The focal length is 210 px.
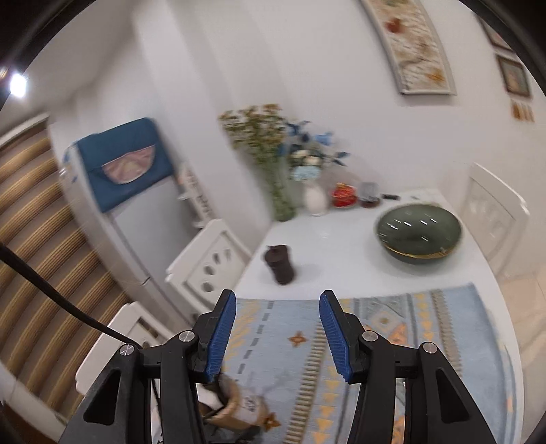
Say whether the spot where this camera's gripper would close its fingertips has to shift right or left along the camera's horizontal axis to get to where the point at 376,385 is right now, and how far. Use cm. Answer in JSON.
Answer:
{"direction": "right", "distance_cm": 3.2}

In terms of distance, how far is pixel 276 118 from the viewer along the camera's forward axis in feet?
2.389

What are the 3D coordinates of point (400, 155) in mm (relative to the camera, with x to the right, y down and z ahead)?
(529, -361, 716)

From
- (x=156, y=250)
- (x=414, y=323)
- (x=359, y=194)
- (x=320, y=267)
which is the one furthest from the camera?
(x=156, y=250)

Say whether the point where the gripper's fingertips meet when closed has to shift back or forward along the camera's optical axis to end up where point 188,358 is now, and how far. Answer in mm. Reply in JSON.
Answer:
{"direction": "back", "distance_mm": 62}

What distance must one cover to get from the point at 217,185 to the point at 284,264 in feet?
1.676

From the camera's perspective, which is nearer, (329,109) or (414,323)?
(414,323)

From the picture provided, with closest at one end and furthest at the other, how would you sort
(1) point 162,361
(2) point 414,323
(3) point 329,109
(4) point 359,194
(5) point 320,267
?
(1) point 162,361 < (2) point 414,323 < (5) point 320,267 < (3) point 329,109 < (4) point 359,194

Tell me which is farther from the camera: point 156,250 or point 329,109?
point 156,250

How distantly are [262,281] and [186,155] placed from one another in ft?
2.097

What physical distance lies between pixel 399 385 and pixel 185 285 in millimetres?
626

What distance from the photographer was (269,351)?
428 mm

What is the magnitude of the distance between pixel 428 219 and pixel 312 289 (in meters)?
0.420

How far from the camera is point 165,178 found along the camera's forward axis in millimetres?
1047

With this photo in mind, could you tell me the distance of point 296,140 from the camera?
2.659 feet

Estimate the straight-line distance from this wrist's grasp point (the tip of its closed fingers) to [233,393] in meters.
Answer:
0.228

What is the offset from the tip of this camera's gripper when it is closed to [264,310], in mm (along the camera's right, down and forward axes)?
(-27, 150, 417)

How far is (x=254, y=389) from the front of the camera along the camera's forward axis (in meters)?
0.351

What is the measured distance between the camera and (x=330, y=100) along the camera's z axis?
0.679m

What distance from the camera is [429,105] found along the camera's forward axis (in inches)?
21.10

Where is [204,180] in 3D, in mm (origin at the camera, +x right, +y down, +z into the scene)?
(-311, -273, 876)

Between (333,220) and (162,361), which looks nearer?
(162,361)

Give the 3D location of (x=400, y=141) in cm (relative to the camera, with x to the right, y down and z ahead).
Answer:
(52.2, -41.0, 68.1)

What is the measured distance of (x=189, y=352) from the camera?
0.225 feet

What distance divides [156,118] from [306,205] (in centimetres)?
98.1

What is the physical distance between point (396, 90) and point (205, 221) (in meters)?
1.029

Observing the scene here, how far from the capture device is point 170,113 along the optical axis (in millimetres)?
712
